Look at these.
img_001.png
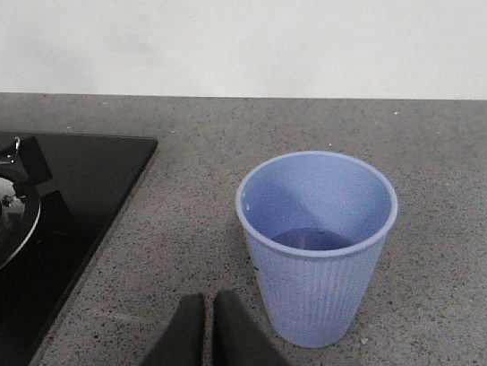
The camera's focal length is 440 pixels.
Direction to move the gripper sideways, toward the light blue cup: right.
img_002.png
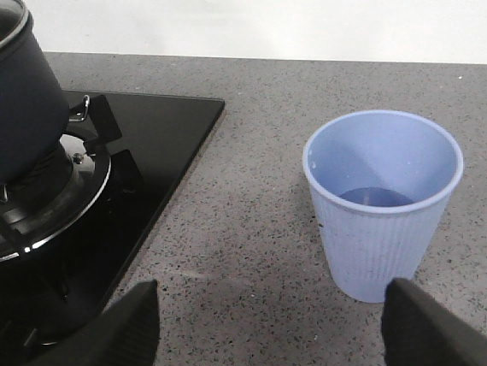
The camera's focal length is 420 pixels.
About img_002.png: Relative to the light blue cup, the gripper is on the left.
